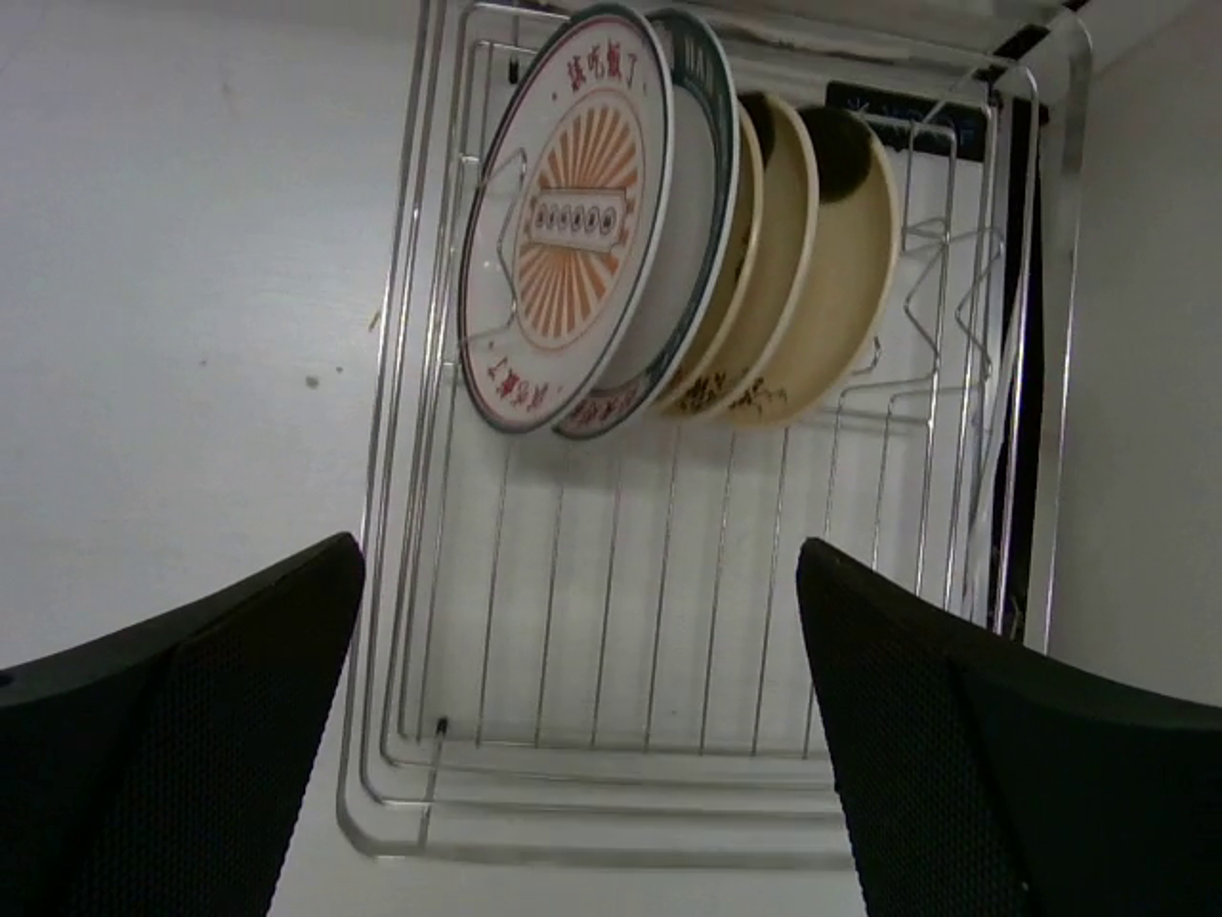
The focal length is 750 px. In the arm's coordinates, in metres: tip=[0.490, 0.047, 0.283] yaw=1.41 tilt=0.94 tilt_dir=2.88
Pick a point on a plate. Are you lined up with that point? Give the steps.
Plate: pixel (575, 176)
Where the gripper would land if lowered straight down: (534, 520)
Error right in the image ≈ 0.012 m
Error up in the image ≈ 0.151 m
Image right, in the arm's axes = (cos(yaw), sin(yaw)) = (cos(1.41), sin(1.41)) = (0.160, 0.987)
Image up, in the arm's axes = (-sin(yaw), cos(yaw)) = (-0.987, 0.160)
Move = error right · image right + error up · image up = 0.012 · (0.160, 0.987) + 0.151 · (-0.987, 0.160) = (-0.147, 0.036) m
Goal = tip + move = (0.490, 0.047) + (-0.147, 0.036) = (0.343, 0.083) m
Length of the move = √((-0.147)² + 0.036²) = 0.151 m
Lined up (within 0.02 m)? 0.151 ≥ 0.02, so no
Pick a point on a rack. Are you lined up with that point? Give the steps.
Rack: pixel (579, 679)
Where the gripper would land if lowered straight down: (534, 520)
Error right in the image ≈ 0.027 m
Error up in the image ≈ -0.089 m
Image right, in the arm's axes = (cos(yaw), sin(yaw)) = (cos(1.41), sin(1.41)) = (0.160, 0.987)
Image up, in the arm's axes = (-sin(yaw), cos(yaw)) = (-0.987, 0.160)
Move = error right · image right + error up · image up = 0.027 · (0.160, 0.987) + (-0.089) · (-0.987, 0.160) = (0.092, 0.012) m
Goal = tip + move = (0.490, 0.047) + (0.092, 0.012) = (0.582, 0.059) m
Length of the move = √(0.092² + 0.012²) = 0.093 m
Lined up (within 0.02 m)? 0.093 ≥ 0.02, so no
